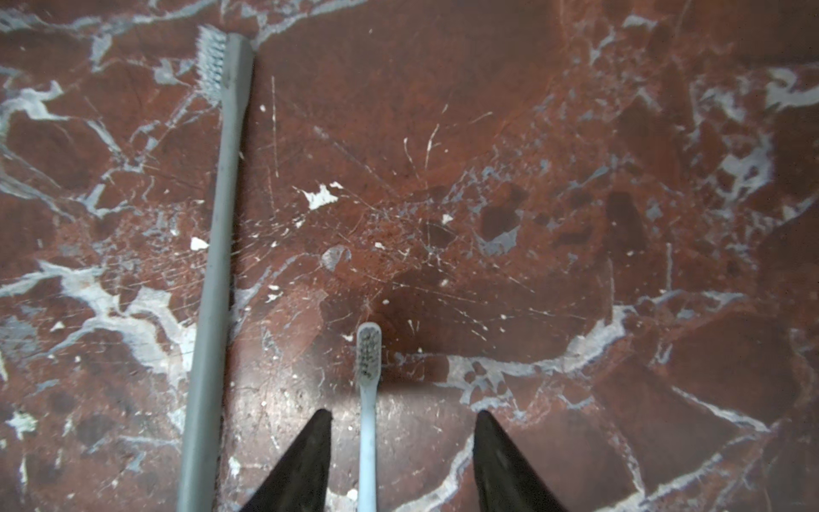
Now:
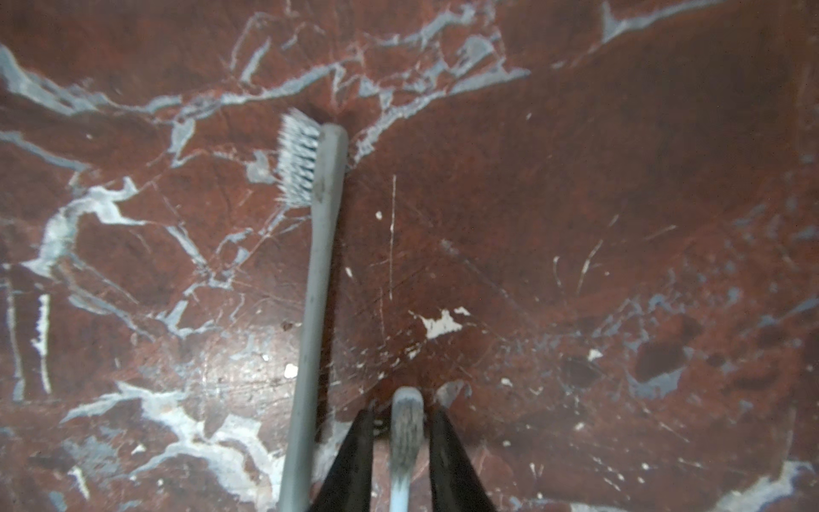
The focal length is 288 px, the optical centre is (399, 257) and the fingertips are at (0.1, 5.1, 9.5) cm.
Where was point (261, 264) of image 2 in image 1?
[168, 150]
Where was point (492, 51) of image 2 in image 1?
out of view
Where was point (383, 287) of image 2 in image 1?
[270, 167]
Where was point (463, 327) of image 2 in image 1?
[338, 199]
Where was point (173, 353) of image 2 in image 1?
[91, 231]
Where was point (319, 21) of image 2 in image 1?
out of view
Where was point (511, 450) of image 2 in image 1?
[390, 308]
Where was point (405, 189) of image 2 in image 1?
[282, 87]
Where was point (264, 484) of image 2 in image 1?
[175, 354]
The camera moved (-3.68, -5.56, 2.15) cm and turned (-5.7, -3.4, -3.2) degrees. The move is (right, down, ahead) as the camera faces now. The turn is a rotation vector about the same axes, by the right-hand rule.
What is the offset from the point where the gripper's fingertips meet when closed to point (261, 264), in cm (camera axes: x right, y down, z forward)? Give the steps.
Match in image 1: (168, 150)
Lens distortion: small
Without the rotation = (168, 150) rotated by (5.7, 3.4, 3.2) degrees = (192, 109)
Parallax in y = 109 − 264 = -155 px
Pixels from centre = 109 − 257 = -148 px
Depth = (focal length × move down − pixels from centre × move ahead) / parallax = (288 × (-5.56) − (-148) × 2.15) / (-155) = (-1601.28 − (-318.2)) / (-155) = -1283.08 / (-155) = 8.3 cm
Right of the camera = (x − centre x) × depth / focal length = (261 − 399) × 8.3 / 288 = -4.0 cm
Down from the camera = (y − centre y) × depth / focal length = (264 − 257) × 8.3 / 288 = 0.2 cm
Offset = (right, down, depth) − fingertips = (-4.0, 0.2, 8.3) − (0.1, 5.1, 9.5) = (-4.1, -4.9, -1.2) cm
Between the fingers? no
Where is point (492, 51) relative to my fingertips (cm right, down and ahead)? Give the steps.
Match in image 1: out of view, so can't triangulate
Estimated depth ≈ 7.9 cm
Right of the camera ≈ 2.6 cm
Down from the camera ≈ -5.3 cm
Offset = (right, down, depth) − fingertips = (2.6, -5.3, 7.9) − (0.1, 5.1, 9.5) = (2.5, -10.4, -1.6) cm
Between the fingers? no
